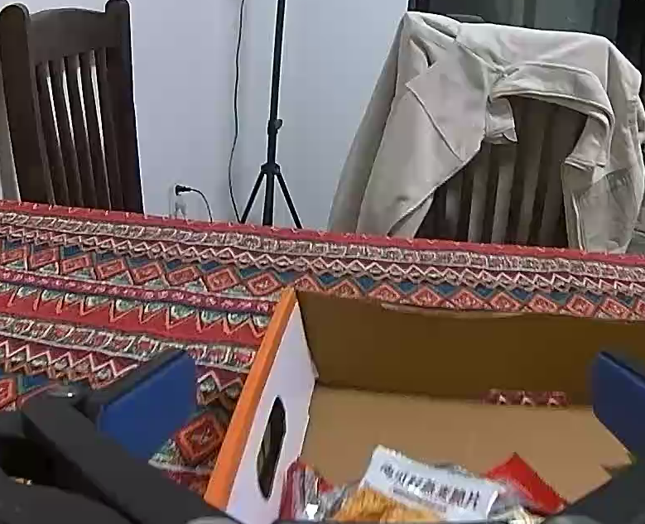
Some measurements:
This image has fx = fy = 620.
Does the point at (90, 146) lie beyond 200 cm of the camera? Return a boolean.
false
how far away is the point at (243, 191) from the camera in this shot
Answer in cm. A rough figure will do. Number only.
190
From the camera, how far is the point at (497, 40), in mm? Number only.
1093
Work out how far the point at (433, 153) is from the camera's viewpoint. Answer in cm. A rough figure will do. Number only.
113
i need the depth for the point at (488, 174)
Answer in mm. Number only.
1191
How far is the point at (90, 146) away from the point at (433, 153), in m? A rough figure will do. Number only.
0.62
